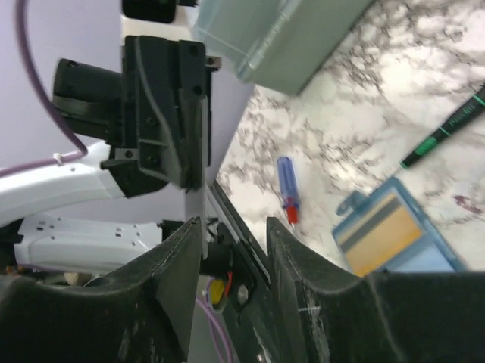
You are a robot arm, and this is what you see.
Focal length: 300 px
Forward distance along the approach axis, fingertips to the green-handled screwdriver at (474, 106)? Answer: 13.2 centimetres along the approach axis.
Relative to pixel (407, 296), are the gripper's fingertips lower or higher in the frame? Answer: In the frame, the gripper's fingertips appear higher than pixel (407, 296).
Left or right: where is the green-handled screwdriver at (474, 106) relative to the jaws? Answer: Right, judging by the image.
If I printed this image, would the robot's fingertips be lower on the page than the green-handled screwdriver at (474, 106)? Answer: Yes.
